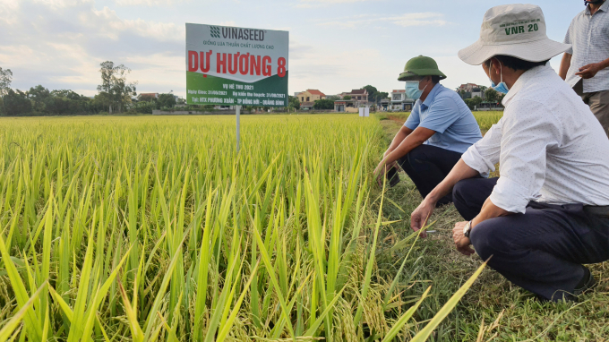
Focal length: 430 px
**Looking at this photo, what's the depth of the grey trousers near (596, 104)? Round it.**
I'd estimate 2.5 m.

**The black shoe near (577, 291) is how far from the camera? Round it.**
Somewhere near 1.5 m.

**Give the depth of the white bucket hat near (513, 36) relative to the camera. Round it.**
It's 1.4 m away.

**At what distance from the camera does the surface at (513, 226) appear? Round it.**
Looks like 1.4 m.

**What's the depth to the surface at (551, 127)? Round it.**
Estimated at 1.3 m.

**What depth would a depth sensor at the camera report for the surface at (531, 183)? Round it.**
That's 1.3 m.

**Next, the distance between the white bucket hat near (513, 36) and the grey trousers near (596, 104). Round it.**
approx 1.5 m

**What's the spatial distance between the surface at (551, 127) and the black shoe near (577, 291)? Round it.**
Best guess: 0.6 m.

